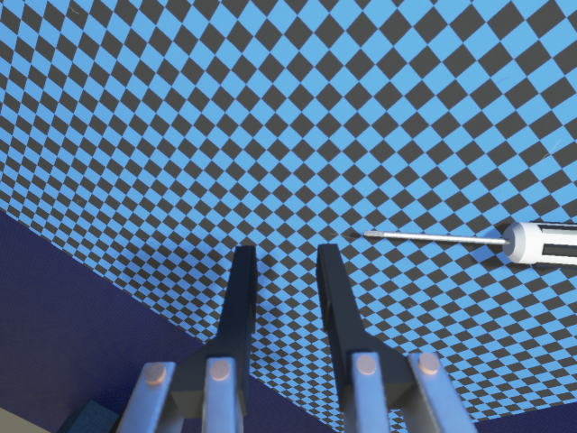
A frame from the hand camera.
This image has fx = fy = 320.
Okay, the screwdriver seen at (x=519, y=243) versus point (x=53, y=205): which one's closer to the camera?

The screwdriver seen at (x=519, y=243).

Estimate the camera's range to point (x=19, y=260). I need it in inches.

63.2 in.

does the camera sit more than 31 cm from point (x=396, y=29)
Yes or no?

No.

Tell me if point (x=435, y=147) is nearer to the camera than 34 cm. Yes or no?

Yes.

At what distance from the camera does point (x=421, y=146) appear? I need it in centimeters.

14.9 cm.

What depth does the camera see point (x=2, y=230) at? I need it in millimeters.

1496 mm.

